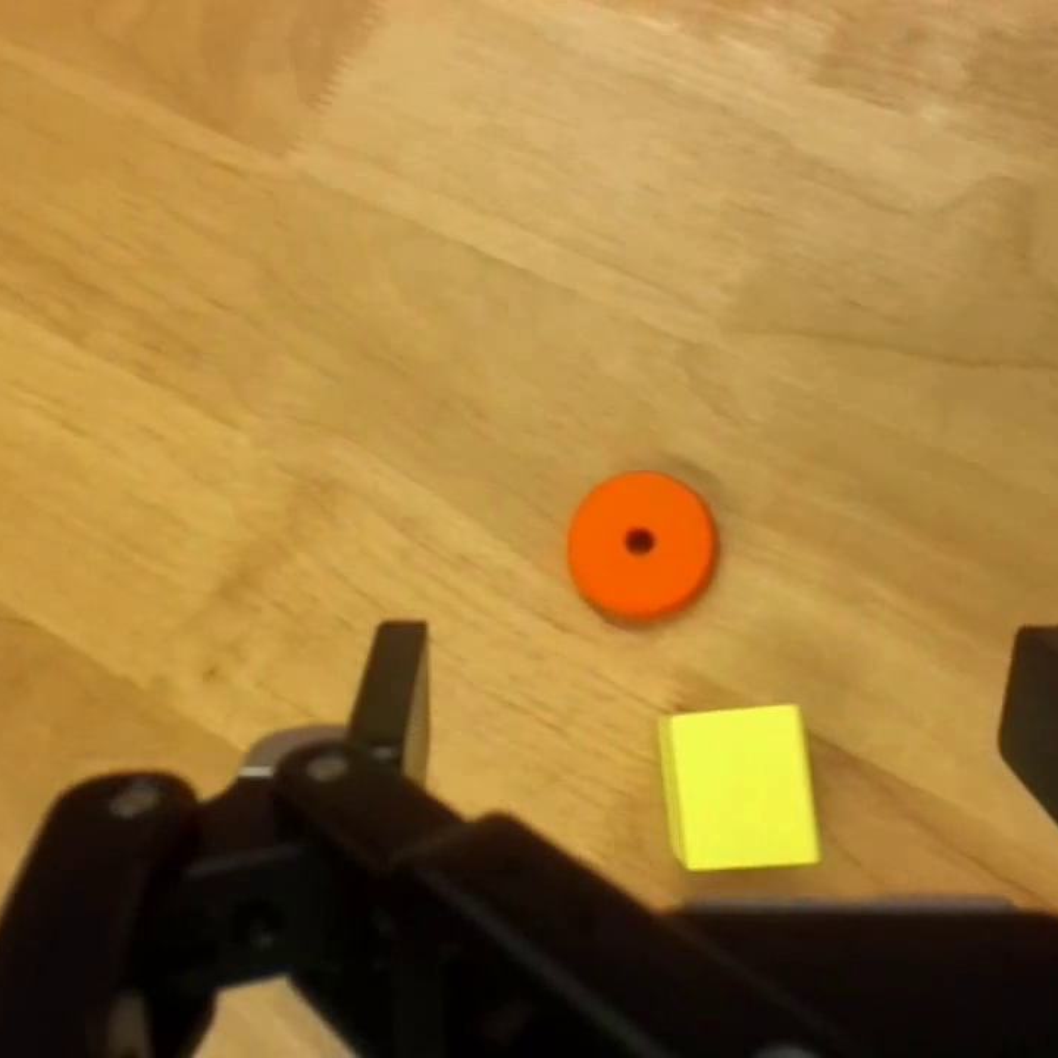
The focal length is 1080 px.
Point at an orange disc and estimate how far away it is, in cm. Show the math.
Location: (642, 534)
Opposite edges: (567, 546), (716, 546)
Size in pixels = 716 - 567 = 149 px
Real size ≈ 3.7 cm
Distance = focal length × real size / size in pixels = 1080 × 3.7 / 149 = 26.8 cm
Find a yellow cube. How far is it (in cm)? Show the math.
Location: (733, 751)
Opposite edges: (730, 710), (746, 867)
Size in pixels = √((746 - 730)² + (867 - 710)²) = 158 px
Real size ≈ 3.4 cm
Distance = focal length × real size / size in pixels = 1080 × 3.4 / 158 = 23.2 cm
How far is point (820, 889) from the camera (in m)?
0.256
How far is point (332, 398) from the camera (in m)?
0.302
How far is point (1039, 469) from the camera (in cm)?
26.0
